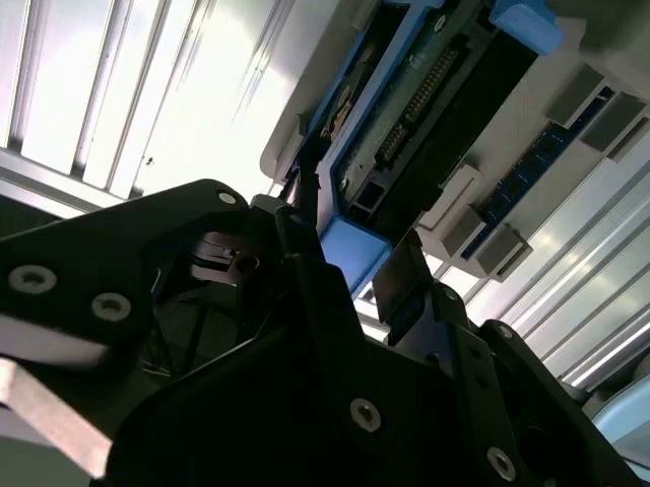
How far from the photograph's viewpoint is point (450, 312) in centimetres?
11.2

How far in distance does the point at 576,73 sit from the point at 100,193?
12.89 inches

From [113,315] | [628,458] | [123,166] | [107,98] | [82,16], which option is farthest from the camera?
[628,458]

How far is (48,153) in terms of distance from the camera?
0.885ft

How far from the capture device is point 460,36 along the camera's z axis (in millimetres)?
102

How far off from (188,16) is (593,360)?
1.533ft

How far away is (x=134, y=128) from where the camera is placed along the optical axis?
26.5 cm

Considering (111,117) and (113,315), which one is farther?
(111,117)

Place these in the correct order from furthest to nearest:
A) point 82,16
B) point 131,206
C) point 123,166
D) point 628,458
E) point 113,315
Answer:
1. point 628,458
2. point 123,166
3. point 82,16
4. point 131,206
5. point 113,315

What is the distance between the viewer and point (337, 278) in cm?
9.3

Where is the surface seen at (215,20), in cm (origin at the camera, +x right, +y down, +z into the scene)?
(-6.3, -12.9, 23.3)

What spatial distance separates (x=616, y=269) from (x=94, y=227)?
40.1 cm

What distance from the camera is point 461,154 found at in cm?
11.8

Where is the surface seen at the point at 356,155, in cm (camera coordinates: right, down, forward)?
(1.1, -2.9, 13.5)

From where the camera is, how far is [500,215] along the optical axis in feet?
0.903

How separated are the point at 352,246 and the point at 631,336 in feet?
1.324

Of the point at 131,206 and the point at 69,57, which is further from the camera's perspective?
the point at 69,57

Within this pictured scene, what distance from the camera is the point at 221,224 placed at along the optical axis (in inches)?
3.99

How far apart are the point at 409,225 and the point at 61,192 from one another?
266 millimetres

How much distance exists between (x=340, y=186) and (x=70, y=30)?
210 millimetres

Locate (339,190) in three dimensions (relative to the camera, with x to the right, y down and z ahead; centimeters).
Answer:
(0.6, -1.7, 13.4)

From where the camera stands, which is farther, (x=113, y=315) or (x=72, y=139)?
(x=72, y=139)

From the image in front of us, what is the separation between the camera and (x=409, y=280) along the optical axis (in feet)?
0.422
